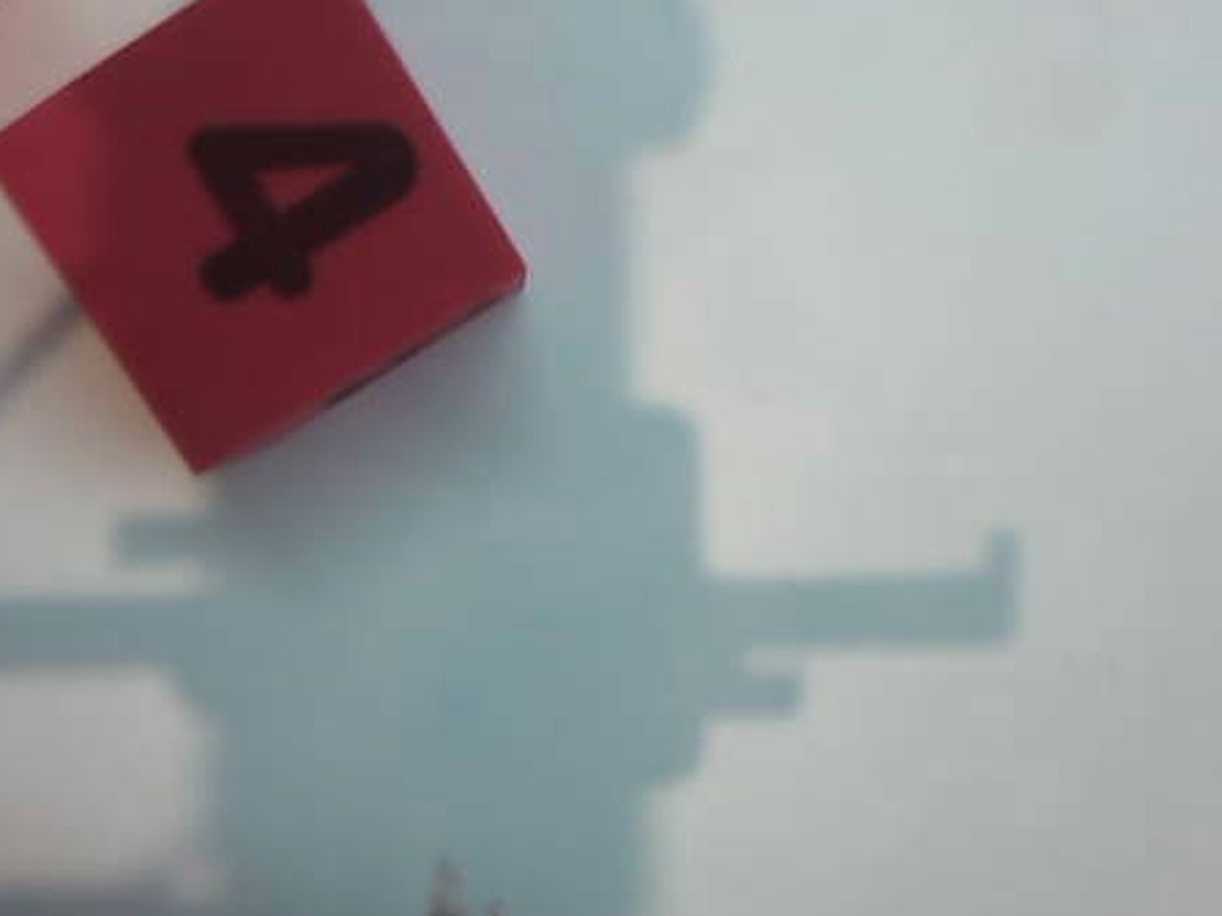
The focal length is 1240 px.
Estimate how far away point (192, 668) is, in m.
0.212
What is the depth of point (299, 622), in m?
0.213
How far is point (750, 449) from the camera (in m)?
0.215
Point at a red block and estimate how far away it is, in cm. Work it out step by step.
Position in the image: (244, 190)
Opposite edges: (145, 32), (360, 382)
Apparent size = sqrt((360 - 145)^2 + (382 - 32)^2) = 411 px
True size ≈ 5.0 cm
Distance from the camera = focal length * true size / apparent size = 1240 * 5.0 / 411 = 15.1 cm
